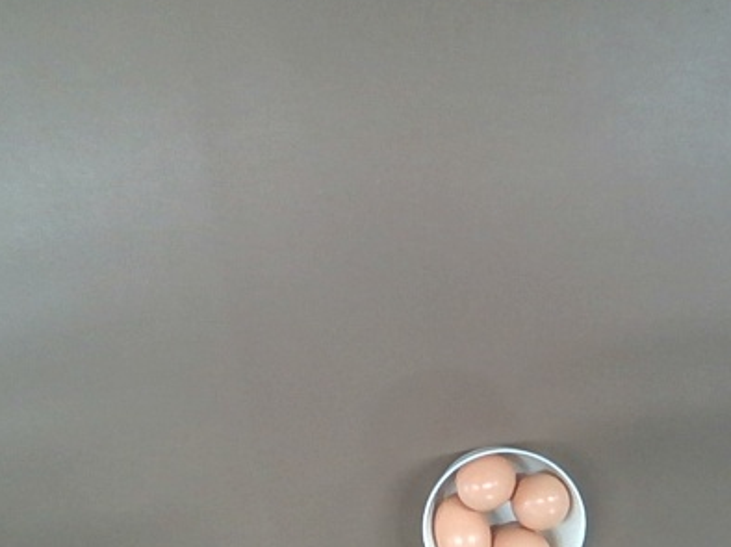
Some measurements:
The spot at pixel [175, 403] — depth? 551 mm.
Estimate how far from the lens the bowl located at [505, 527] is. 519 mm.
Give me the depth of the spot at pixel [214, 436]. 552 mm.
Length of the straight line joining the bowl located at [505, 527] and the spot at pixel [138, 254]? 342 mm.
Tell me the distance between the camera and the spot at pixel [570, 351]. 538 mm.
Estimate the true distance between the spot at pixel [366, 483] and the spot at pixel [570, 351]. 187 mm.
please estimate depth for the spot at pixel [692, 306] 532 mm.
